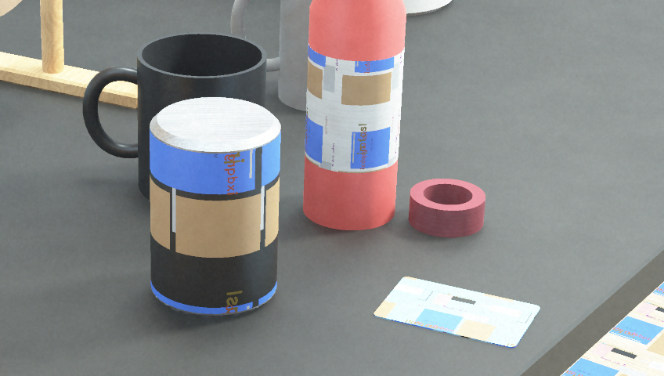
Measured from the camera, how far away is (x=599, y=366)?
2.49 m

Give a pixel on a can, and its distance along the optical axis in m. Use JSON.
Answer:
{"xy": [214, 206], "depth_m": 0.963}

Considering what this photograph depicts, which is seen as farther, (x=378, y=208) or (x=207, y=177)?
(x=378, y=208)

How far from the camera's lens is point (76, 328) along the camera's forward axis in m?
0.98

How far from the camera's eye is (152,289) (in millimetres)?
1014

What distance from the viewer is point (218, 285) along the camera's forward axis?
0.98m

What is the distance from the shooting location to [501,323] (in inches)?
39.46

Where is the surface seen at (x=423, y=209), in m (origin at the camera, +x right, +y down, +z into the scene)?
(0.058, 0.014, 1.102)

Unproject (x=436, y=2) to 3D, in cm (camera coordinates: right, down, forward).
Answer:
(9.0, -15.9, 149.3)

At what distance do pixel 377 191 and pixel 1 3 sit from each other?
0.30m

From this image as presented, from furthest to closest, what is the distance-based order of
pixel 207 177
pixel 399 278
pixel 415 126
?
pixel 415 126
pixel 399 278
pixel 207 177

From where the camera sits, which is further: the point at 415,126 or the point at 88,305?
the point at 415,126

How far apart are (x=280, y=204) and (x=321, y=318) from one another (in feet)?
0.51

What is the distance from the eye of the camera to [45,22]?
1286mm

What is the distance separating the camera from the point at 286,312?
1.01 metres

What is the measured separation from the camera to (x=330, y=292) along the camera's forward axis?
1.03 metres

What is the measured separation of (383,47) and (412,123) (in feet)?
0.71

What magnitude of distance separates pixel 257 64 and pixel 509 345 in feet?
0.85
